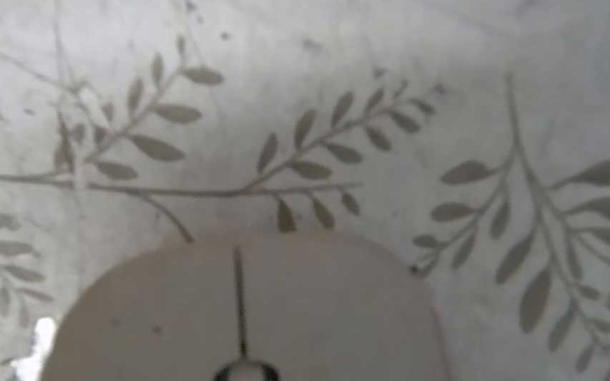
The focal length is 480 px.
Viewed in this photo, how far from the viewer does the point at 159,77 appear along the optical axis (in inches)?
2.89

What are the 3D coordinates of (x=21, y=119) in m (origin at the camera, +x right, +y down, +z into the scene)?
(-0.043, -0.010, 0.073)

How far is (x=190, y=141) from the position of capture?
76 mm

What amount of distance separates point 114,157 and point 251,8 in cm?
2.9

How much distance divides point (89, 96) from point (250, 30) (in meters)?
0.026

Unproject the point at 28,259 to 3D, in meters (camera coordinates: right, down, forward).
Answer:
(-0.046, 0.011, 0.078)

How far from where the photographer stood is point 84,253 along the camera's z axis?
0.257ft

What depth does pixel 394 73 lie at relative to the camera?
0.076 m

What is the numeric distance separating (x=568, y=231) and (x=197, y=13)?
0.224 ft

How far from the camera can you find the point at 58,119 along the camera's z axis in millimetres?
74

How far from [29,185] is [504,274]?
0.080 metres

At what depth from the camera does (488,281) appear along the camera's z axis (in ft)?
0.275

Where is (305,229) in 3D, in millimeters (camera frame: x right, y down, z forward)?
(0, 6, 80)

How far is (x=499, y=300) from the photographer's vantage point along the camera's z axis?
85 mm

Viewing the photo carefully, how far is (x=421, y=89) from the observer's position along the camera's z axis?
76 millimetres

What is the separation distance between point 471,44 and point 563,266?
3.9cm

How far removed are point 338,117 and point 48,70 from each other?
44 millimetres

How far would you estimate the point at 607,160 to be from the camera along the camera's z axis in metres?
0.081
